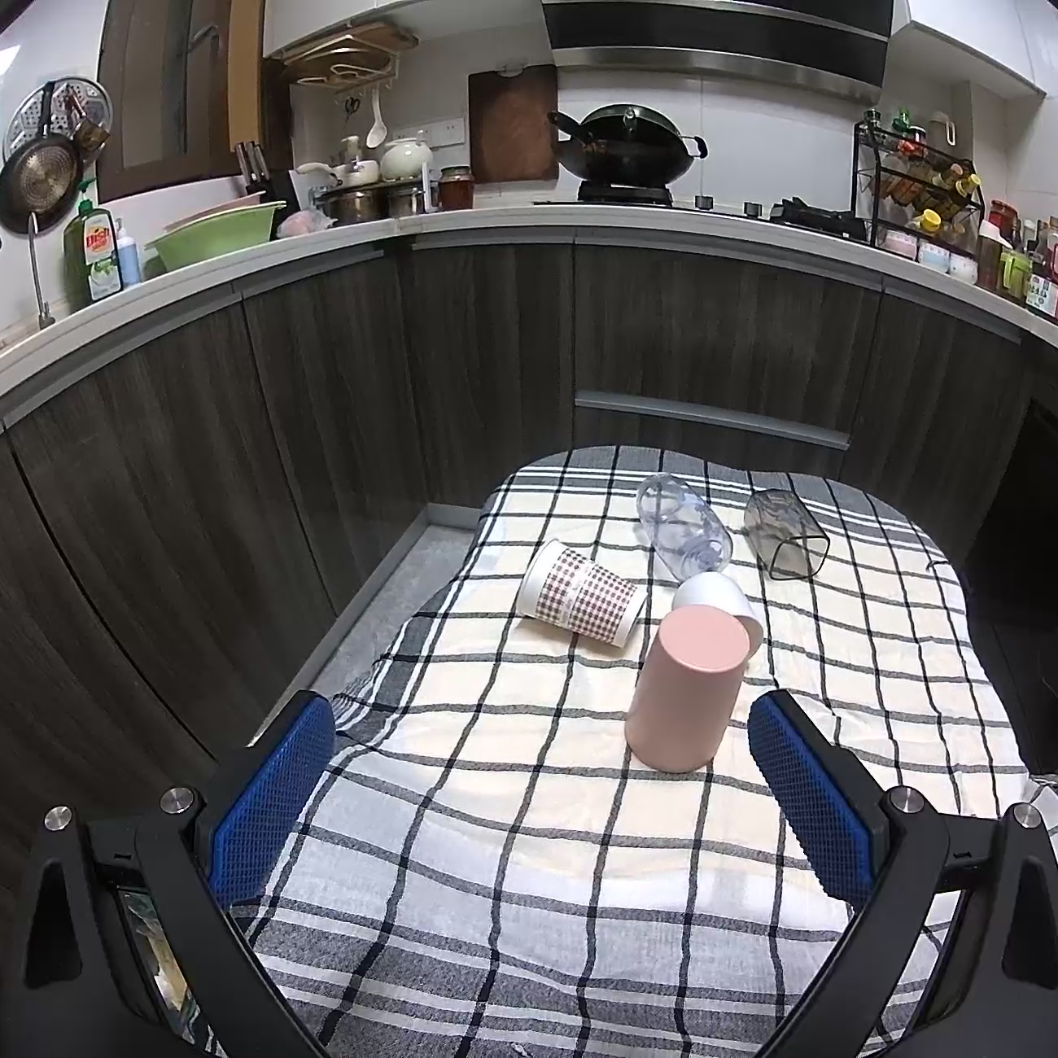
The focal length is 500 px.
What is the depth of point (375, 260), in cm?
83.6
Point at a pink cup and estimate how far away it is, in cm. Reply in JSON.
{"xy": [689, 681], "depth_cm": 27.1}
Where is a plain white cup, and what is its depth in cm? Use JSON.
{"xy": [707, 589], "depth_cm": 38.1}
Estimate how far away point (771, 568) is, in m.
0.469
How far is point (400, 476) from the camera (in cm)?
113.7
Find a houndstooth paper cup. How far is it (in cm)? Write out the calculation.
Location: (567, 589)
Edge pixels: (526, 572), (636, 618)
Span in pixels = sqrt((636 - 526)**2 + (618 - 572)**2) = 119 px
Actual span ~ 9.4 cm
Depth = focal length * actual span / span in pixels = 500 * 9.4 / 119 = 39.5 cm
